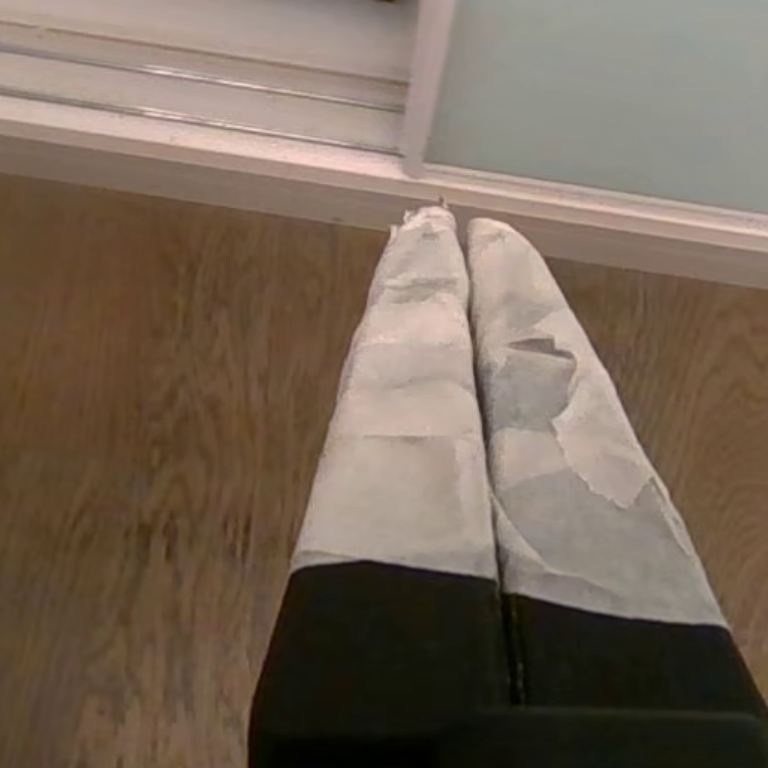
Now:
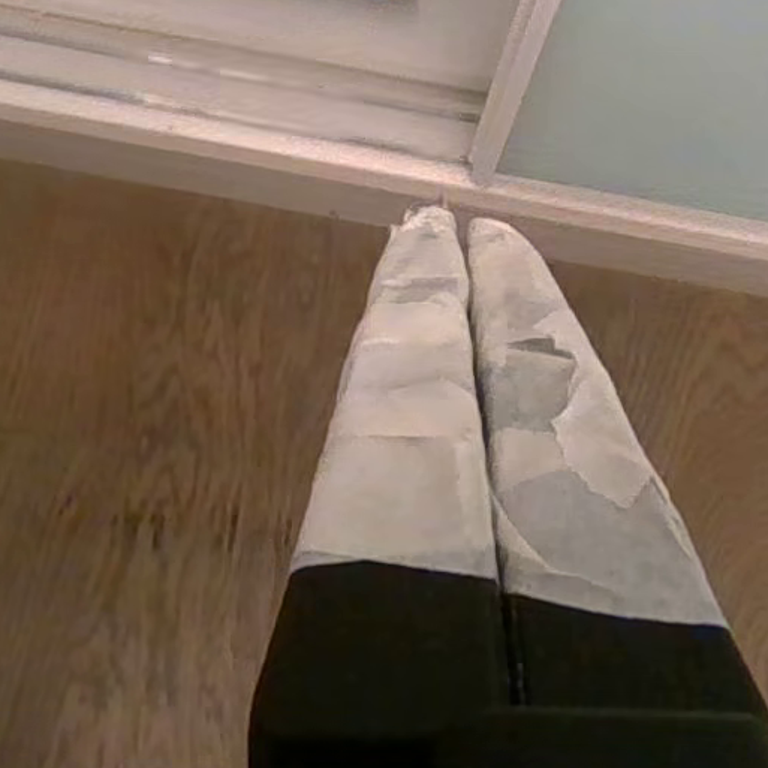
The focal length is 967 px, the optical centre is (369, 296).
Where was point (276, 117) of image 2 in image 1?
[277, 125]
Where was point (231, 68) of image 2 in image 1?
[231, 77]
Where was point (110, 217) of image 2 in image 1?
[115, 230]
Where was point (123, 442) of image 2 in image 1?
[134, 453]
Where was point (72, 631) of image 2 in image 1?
[88, 643]
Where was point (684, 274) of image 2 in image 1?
[691, 270]
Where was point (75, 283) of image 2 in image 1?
[82, 296]
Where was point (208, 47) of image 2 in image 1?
[208, 57]
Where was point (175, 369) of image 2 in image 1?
[184, 379]
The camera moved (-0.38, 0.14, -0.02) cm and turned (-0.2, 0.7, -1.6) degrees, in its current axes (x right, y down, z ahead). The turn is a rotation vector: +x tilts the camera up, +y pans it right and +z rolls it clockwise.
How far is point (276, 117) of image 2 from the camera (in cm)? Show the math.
In image 1: (277, 125)
Lens distortion: small
Without the rotation = (277, 125) rotated by (0.2, -0.7, 1.6) degrees = (270, 119)
Disparity in x = 270 − 276 = -6 px, too small to triangulate
Depth ≈ 76.4 cm
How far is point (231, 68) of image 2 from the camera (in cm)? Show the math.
In image 1: (231, 77)
Lens distortion: small
Without the rotation = (231, 77) rotated by (0.2, -0.7, 1.6) degrees = (225, 69)
Disparity in x = 225 − 231 = -6 px, too small to triangulate
Depth ≈ 77.9 cm
